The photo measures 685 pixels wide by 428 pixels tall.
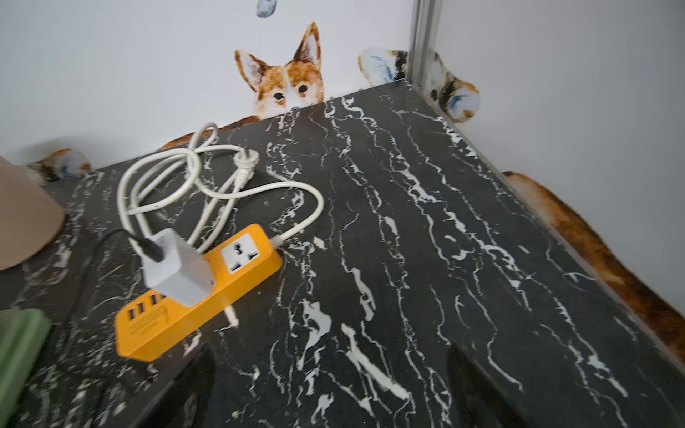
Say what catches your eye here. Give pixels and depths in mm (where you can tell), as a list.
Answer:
- black cable [107,235]
- white charger block [174,274]: 195 mm
- strip [203,309]: 234 mm

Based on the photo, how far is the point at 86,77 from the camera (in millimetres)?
367

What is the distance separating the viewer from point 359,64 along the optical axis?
46.0 centimetres

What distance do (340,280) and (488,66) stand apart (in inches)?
13.86

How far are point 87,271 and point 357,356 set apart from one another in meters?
0.350

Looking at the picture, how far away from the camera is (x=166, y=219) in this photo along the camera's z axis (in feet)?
1.104

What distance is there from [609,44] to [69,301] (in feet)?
2.021

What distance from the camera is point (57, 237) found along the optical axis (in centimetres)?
34.5

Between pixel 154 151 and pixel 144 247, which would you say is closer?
pixel 144 247

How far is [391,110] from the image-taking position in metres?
0.407

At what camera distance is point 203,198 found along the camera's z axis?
1.143 feet

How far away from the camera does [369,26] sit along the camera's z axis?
424 millimetres

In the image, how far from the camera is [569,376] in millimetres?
186

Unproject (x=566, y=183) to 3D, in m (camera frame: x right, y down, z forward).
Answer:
(0.271, -0.036, 0.277)

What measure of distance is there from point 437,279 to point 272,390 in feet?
0.592

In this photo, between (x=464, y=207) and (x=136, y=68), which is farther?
(x=136, y=68)

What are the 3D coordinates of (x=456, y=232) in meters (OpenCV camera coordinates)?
(0.138, 0.016, 0.266)

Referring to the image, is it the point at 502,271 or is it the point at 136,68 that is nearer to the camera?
the point at 502,271
